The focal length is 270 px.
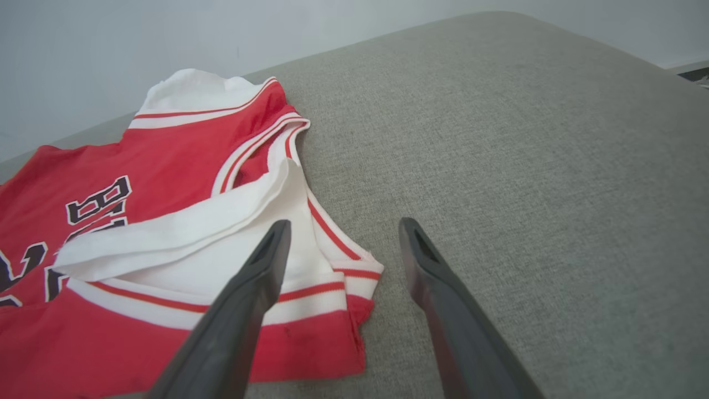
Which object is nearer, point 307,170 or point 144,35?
point 307,170

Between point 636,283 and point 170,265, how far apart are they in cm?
21.6

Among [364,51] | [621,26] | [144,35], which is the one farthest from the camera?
[621,26]

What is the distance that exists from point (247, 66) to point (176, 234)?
49.0 cm

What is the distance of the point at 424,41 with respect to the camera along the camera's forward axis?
1.008ft

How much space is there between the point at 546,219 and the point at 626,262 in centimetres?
3.6

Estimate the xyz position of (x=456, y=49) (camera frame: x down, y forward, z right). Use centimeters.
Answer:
(-15.2, 27.5, 10.5)

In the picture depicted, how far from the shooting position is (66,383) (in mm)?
117

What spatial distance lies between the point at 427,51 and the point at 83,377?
1.154ft

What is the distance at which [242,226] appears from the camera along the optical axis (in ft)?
0.468

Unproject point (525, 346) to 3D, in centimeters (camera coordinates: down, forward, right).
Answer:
(5.9, 10.4, 6.8)

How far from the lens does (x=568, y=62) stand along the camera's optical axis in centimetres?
22.4

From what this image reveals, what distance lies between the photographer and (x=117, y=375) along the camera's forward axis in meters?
0.116

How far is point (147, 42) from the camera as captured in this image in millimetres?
479

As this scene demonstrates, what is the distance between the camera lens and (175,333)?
0.400ft

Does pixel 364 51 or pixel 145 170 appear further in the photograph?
pixel 364 51

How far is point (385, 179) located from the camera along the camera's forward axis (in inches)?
6.64

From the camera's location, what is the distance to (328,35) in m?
0.515

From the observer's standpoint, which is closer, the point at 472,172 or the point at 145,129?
the point at 472,172

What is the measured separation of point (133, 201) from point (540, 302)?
241 mm

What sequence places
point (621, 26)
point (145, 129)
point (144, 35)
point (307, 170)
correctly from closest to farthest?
point (307, 170) → point (145, 129) → point (144, 35) → point (621, 26)

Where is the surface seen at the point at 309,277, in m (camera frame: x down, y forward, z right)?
(0.037, 0.124, -0.020)

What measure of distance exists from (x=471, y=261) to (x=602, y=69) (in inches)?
8.28
